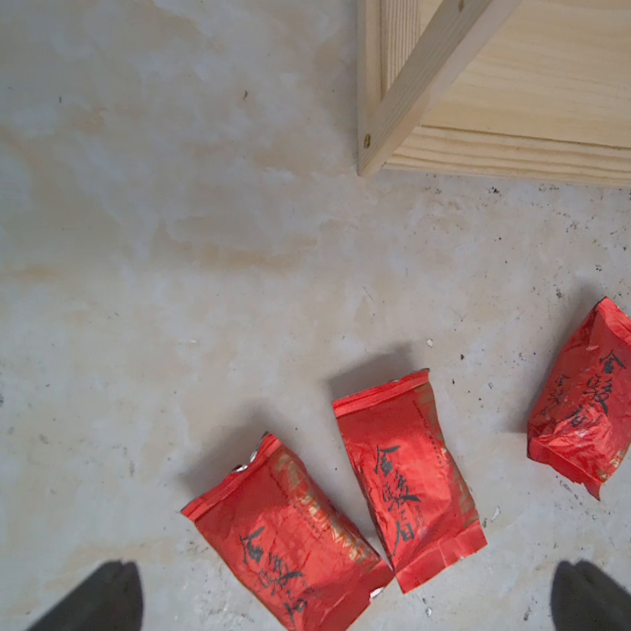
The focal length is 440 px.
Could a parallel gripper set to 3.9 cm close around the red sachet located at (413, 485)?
no
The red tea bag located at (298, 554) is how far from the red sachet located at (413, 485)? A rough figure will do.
Somewhere around 7 cm.
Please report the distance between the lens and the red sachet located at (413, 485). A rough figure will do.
I'd say 23 cm.
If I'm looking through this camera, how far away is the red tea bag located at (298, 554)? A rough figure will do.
Depth: 21 cm.
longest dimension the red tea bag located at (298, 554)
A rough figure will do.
It's about 9 cm long.
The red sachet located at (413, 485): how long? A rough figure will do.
It comes to about 10 cm.
